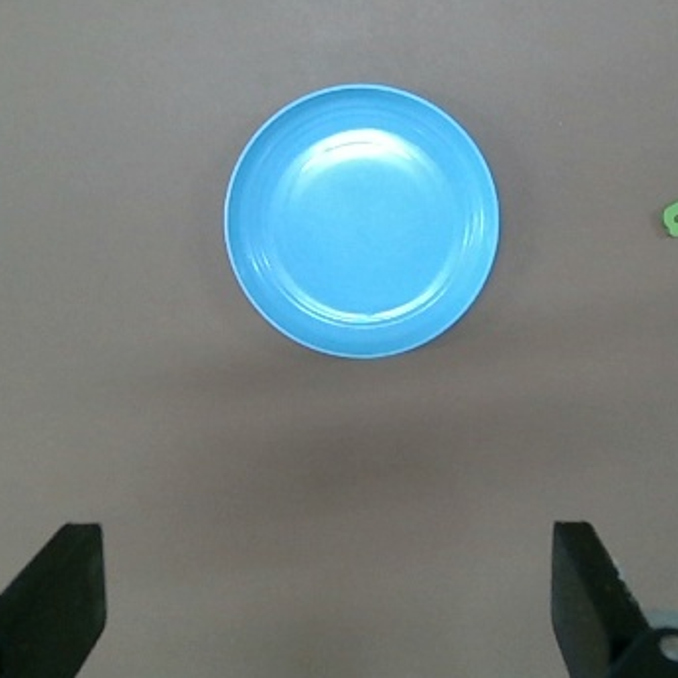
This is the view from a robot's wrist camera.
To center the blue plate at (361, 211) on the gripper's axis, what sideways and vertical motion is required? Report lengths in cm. 0.3 cm to the left, 5.4 cm up
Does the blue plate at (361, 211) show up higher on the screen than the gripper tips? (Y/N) Y
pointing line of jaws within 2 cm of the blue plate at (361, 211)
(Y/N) N
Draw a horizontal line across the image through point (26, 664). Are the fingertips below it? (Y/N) N
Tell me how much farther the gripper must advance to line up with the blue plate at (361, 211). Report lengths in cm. About 40.8 cm
